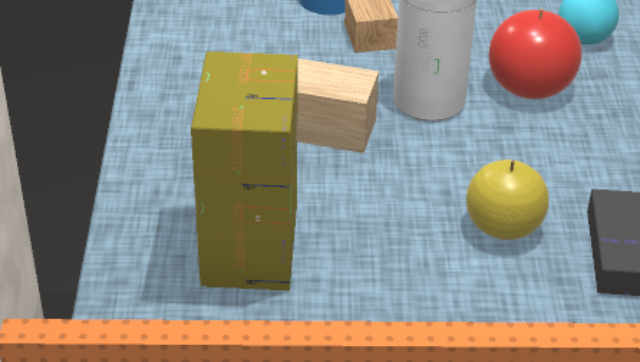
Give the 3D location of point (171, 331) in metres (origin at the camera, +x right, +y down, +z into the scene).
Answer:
(-0.089, 0.090, 0.756)

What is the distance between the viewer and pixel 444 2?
3.468ft

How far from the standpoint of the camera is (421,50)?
108.2cm

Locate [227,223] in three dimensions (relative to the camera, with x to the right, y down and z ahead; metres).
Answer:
(-0.068, 0.031, 0.922)

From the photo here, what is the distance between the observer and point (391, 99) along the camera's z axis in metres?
1.156

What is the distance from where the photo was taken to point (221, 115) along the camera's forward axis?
34.57 inches

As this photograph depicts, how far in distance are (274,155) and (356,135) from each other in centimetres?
21.6

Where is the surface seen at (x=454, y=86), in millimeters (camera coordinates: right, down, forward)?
(118, -83, 1109)

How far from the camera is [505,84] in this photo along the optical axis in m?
1.136

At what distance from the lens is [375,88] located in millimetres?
1094

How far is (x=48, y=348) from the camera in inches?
29.47

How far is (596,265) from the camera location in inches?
38.63

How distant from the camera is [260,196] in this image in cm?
90.4
